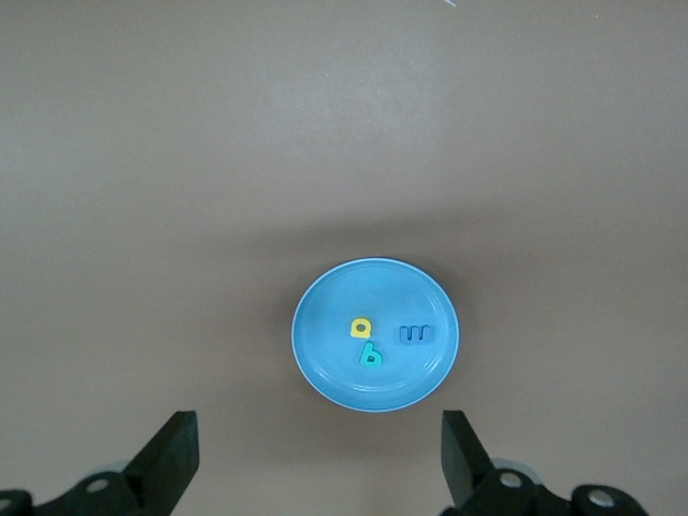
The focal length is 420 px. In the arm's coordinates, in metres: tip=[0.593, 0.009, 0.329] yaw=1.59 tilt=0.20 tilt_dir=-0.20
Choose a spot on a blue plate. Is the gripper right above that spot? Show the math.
Blue plate: pixel (376, 325)
Going straight down, the gripper lands at: (349, 236)
Gap right in the picture: about 0.031 m
Gap up in the picture: about -0.109 m
Picture right, in the arm's axes = (cos(yaw), sin(yaw)) = (cos(1.59), sin(1.59)) = (-0.019, 1.000)
Picture up, in the arm's axes = (-sin(yaw), cos(yaw)) = (-1.000, -0.019)
Move = gap right * picture right + gap up * picture up = 0.031 * (-0.019, 1.000) + (-0.109) * (-1.000, -0.019) = (0.108, 0.033) m
New position = tip + move = (0.593, 0.009) + (0.108, 0.033) = (0.701, 0.042) m
Distance to move = sqrt(0.108^2 + 0.033^2) = 0.113 m
Lined up (within 0.02 m)? 0.113 >= 0.02, so no
